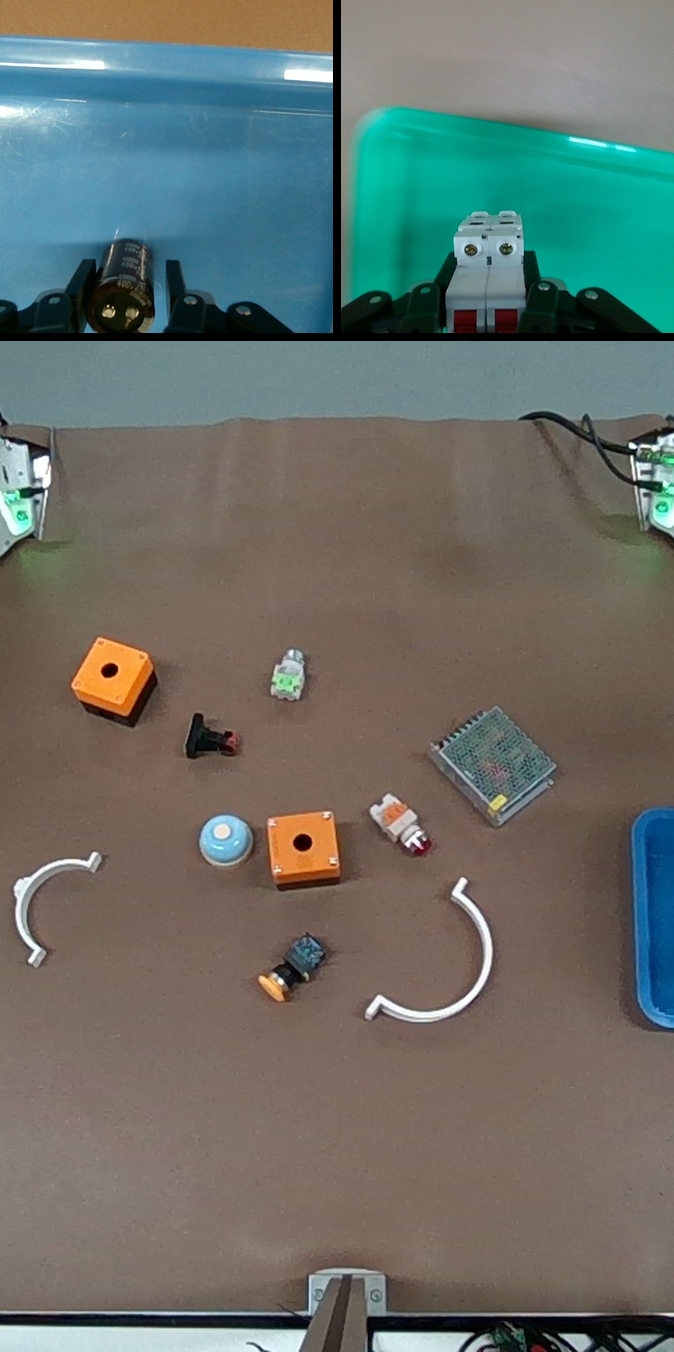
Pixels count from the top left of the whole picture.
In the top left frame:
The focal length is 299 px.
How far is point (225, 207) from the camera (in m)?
0.17
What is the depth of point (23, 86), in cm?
14.6
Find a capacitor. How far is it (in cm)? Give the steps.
Location: (125, 290)
Opposite edges: (92, 292), (153, 288)
Size in pixels = √((153 - 92)² + (292 - 288)²) = 61 px
Physical size ≈ 2.7 cm
Depth = focal length · physical size / size in pixels = 299 · 2.7 / 61 = 13.2 cm
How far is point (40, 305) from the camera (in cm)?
11.5
